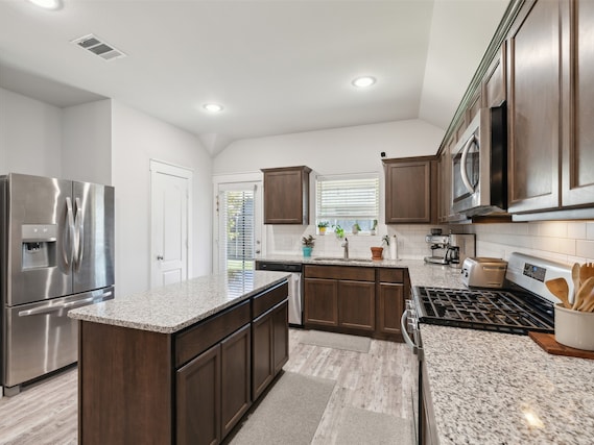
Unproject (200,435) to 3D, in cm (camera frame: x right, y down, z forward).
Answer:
(-50, 111, 161)

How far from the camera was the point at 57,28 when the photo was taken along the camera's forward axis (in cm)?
218

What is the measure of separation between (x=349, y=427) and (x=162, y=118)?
3.96 meters

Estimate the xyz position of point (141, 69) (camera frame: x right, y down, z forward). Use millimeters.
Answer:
(-1412, -1391, 2791)

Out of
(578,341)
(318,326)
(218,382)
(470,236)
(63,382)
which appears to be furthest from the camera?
(318,326)

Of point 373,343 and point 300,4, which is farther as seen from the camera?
point 373,343

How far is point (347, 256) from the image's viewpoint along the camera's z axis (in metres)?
4.42

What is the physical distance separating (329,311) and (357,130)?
252cm

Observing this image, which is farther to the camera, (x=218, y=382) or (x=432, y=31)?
(x=432, y=31)

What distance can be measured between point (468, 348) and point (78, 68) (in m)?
3.54

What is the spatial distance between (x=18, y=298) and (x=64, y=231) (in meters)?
0.63

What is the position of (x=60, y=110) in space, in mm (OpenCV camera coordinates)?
(-2832, -1334, 3633)

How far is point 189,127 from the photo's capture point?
4.48 m

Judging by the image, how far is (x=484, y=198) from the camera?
1.38 meters

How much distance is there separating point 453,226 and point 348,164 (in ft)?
5.26

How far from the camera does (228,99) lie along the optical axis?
11.5ft

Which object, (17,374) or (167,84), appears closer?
(17,374)

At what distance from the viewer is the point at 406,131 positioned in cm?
430

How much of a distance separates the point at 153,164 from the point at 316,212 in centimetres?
232

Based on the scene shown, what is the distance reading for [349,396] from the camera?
8.24 feet

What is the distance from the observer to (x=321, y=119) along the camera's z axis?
13.8ft

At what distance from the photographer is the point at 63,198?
275cm

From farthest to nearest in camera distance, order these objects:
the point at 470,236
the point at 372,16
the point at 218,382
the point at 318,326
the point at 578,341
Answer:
the point at 318,326 → the point at 470,236 → the point at 372,16 → the point at 218,382 → the point at 578,341
